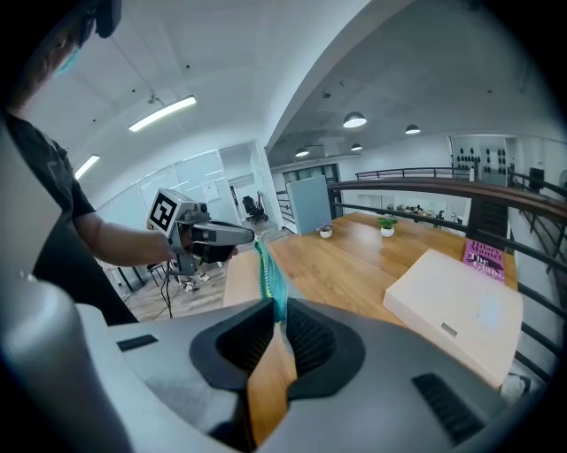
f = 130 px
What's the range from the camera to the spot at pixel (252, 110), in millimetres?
About 2479 mm.

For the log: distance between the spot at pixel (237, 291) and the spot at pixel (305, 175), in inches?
About 249.9 in.

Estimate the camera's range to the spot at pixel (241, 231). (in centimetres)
About 21.8 cm.

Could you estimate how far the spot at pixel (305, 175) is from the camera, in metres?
About 6.002 m.

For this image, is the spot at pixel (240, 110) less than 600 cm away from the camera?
Yes.

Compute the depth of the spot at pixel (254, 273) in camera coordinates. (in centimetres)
About 56.0 cm.

